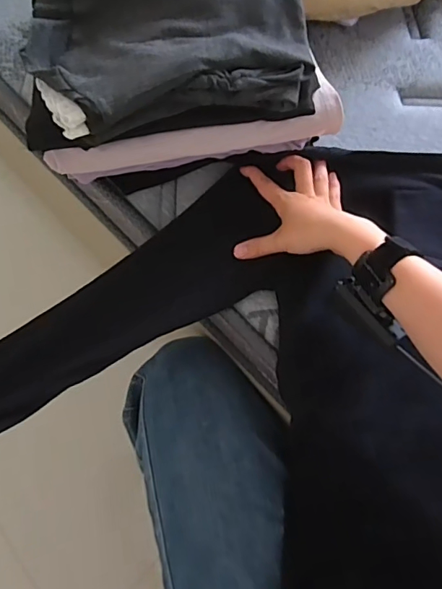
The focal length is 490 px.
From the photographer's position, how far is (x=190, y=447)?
1.651ft

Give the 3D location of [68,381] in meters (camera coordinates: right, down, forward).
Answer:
(-0.146, 0.079, 0.494)

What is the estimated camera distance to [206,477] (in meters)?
0.496

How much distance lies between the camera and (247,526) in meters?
0.493

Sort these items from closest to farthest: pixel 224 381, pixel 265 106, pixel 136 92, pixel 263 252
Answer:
pixel 136 92 < pixel 265 106 < pixel 263 252 < pixel 224 381

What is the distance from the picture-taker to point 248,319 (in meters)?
0.485

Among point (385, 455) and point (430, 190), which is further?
point (430, 190)

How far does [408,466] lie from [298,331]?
0.454 feet

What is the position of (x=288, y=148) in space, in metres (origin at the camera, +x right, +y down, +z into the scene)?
(0.074, -0.160, 0.509)

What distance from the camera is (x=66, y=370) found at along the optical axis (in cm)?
49.4

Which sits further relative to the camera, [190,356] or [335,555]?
[190,356]

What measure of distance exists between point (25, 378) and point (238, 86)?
1.106ft

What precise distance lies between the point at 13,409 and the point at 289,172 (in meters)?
0.355

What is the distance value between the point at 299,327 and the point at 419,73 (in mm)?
384

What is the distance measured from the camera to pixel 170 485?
51.7cm

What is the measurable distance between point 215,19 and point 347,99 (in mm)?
220

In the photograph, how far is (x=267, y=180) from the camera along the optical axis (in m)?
0.513

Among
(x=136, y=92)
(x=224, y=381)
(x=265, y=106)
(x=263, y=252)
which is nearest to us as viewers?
(x=136, y=92)

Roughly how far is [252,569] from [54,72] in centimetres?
47.5

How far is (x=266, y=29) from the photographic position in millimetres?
446

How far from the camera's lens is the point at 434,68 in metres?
0.588

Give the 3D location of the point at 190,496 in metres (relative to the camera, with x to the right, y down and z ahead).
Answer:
(-0.028, 0.181, 0.498)

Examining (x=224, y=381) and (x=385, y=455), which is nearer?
(x=385, y=455)
